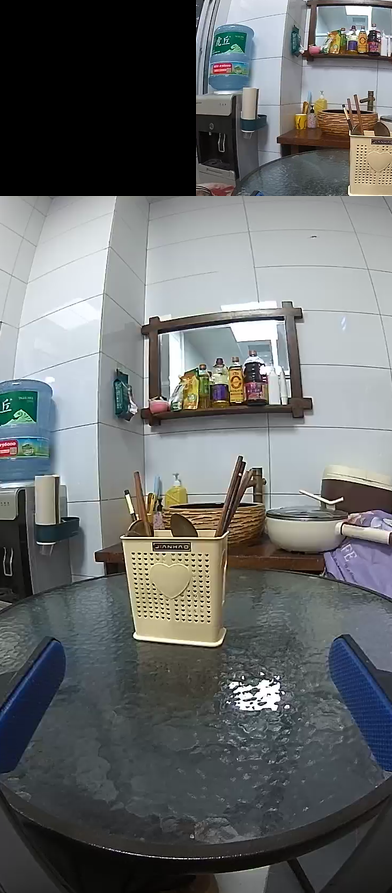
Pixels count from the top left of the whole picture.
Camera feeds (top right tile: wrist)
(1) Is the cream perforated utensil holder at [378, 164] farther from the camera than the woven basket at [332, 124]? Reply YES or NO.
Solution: NO
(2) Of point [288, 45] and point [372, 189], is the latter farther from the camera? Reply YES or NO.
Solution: NO
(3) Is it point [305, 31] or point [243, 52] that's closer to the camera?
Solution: It looks like point [243, 52] is nearer.
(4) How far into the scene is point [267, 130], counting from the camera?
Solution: 1212 mm.
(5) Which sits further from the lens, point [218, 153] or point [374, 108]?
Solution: It would be point [374, 108].
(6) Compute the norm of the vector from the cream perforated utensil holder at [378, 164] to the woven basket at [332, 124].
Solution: ~684 mm
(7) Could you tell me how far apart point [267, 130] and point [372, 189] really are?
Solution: Looks like 899 mm.
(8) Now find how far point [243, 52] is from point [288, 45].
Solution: 311 mm
